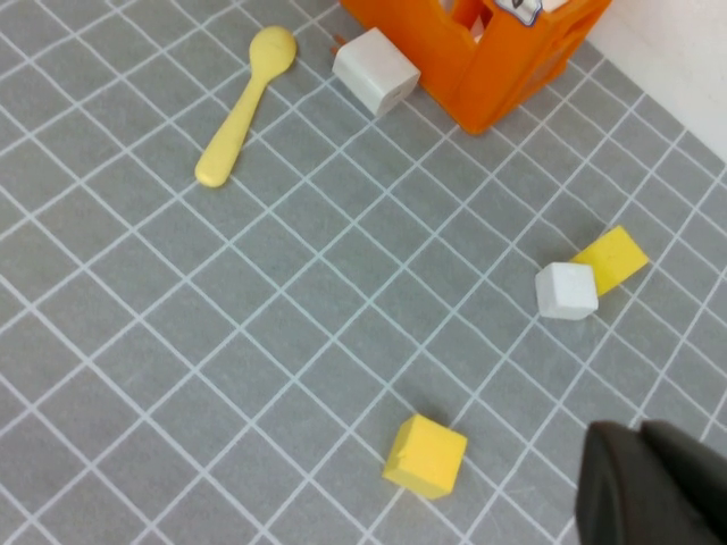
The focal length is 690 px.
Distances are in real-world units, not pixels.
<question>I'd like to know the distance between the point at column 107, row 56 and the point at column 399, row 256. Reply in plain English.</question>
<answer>That's roughly 250 mm.</answer>
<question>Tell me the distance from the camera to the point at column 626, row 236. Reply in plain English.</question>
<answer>The depth is 510 mm.</answer>
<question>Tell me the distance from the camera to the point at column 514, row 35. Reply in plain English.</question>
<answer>Close to 467 mm.</answer>
